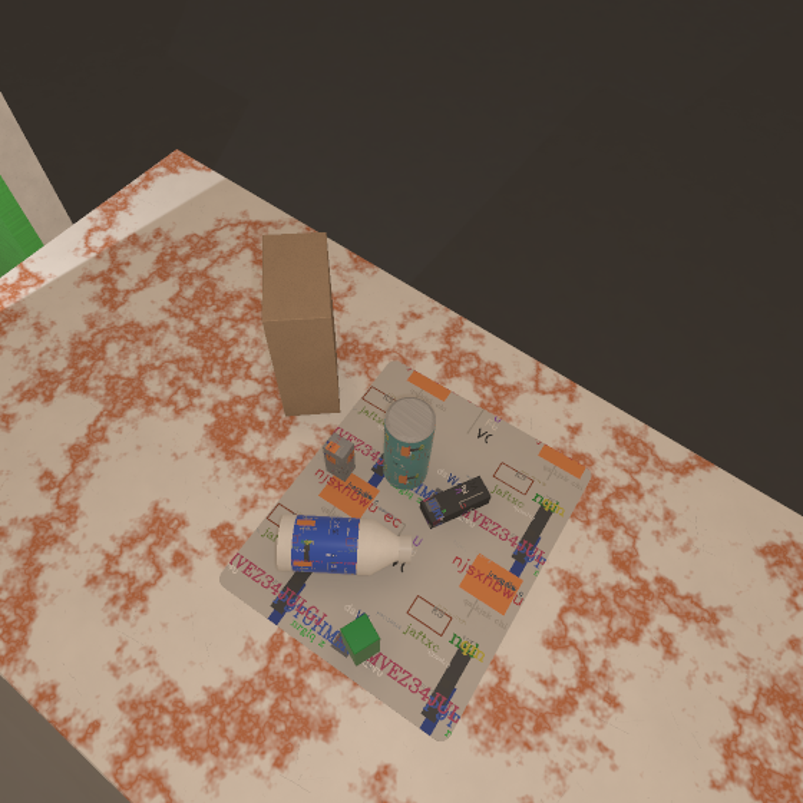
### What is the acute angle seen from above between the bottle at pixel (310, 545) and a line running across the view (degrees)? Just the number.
3

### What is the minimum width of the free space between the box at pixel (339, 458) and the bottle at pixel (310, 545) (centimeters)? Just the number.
5.6

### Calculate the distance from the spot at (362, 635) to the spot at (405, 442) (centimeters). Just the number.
18.9

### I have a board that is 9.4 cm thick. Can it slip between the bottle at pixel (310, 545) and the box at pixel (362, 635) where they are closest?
No.

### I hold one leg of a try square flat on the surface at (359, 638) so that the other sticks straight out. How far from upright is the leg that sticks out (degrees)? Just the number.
1

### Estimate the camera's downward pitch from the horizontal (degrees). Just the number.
60

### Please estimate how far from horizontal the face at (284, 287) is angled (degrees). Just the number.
0

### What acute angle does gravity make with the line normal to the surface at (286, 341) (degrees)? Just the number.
90

